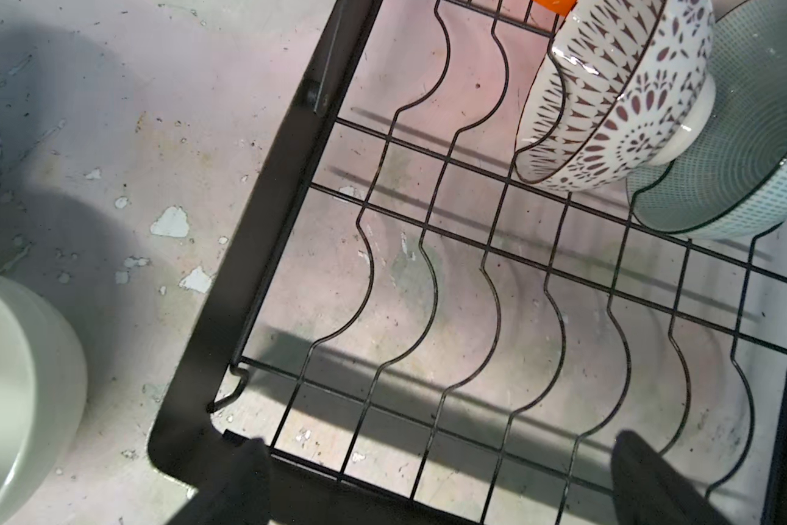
> What distance lies between the dish rack at (448, 321) and the tips of the gripper? A rough figure will do.
138 mm
